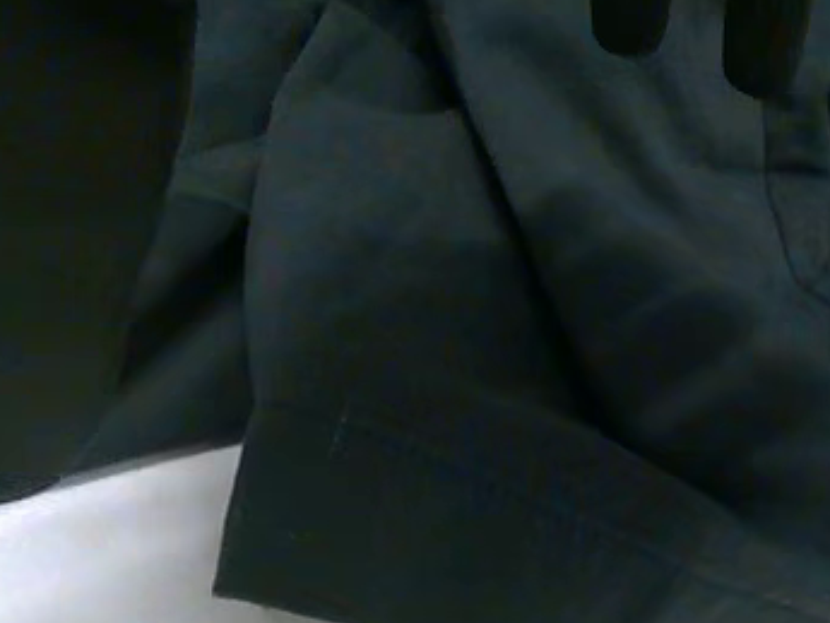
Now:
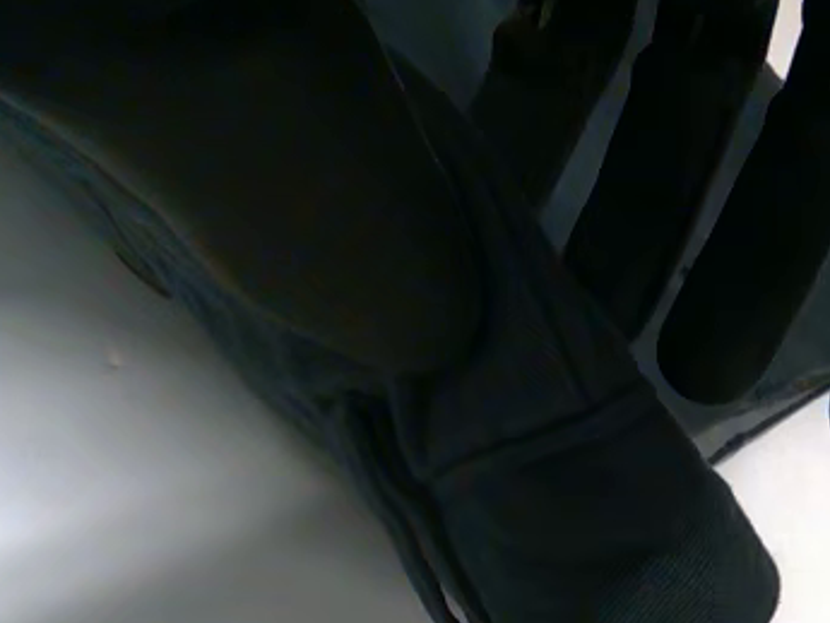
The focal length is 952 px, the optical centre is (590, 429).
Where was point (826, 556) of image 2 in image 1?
out of view
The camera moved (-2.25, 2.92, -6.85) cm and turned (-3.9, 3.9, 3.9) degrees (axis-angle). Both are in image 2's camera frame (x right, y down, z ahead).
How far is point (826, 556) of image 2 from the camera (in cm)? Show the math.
Same point in image 1: out of view, so can't triangulate
Depth ≈ 31.5 cm
